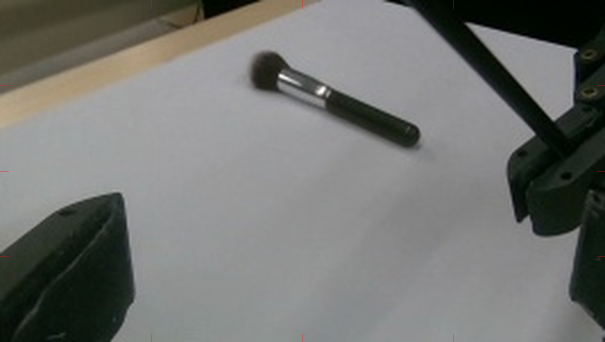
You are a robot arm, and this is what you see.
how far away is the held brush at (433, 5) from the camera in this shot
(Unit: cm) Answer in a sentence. Along the camera's viewing axis, the held brush at (433, 5) is 10.4 centimetres out.
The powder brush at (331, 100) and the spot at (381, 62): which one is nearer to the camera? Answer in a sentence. The nearer to the camera, of the powder brush at (331, 100) and the spot at (381, 62), is the powder brush at (331, 100).
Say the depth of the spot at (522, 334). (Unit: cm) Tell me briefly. The depth of the spot at (522, 334) is 22.9 centimetres.
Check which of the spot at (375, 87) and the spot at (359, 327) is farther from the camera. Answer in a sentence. Of the spot at (375, 87) and the spot at (359, 327), the camera is farther from the spot at (375, 87).
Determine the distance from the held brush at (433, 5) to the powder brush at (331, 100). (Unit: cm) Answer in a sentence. Going straight from the held brush at (433, 5) to the powder brush at (331, 100) covers 27.7 centimetres.
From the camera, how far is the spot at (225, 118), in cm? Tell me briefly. The depth of the spot at (225, 118) is 38.5 centimetres.
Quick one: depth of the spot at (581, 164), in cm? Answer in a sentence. From the viewpoint of this photo, the spot at (581, 164) is 14.8 centimetres away.
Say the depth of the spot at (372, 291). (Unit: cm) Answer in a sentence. The spot at (372, 291) has a depth from the camera of 25.0 centimetres.
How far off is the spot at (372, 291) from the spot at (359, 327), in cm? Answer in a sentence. Taking depth into account, the spot at (359, 327) and the spot at (372, 291) are 2.3 centimetres apart.
